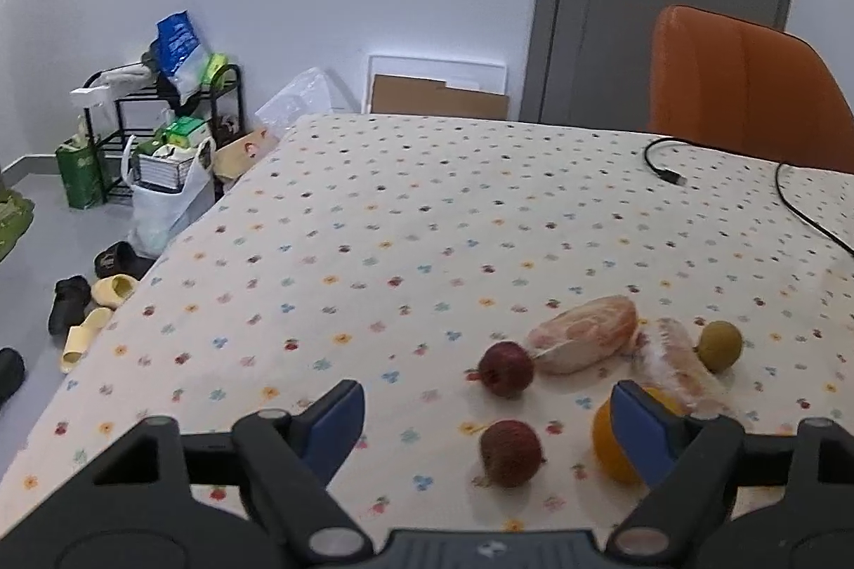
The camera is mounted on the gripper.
Input: If someone named the wrong side of the dark red round fruit at (509, 445) for the green fruit at (720, 343) from the camera's view, which side would a correction say: right or left?
Output: right
Input: If the two vertical halves of the frame changed places, would the green fruit at (720, 343) be found to the left of the centre line?
Output: yes
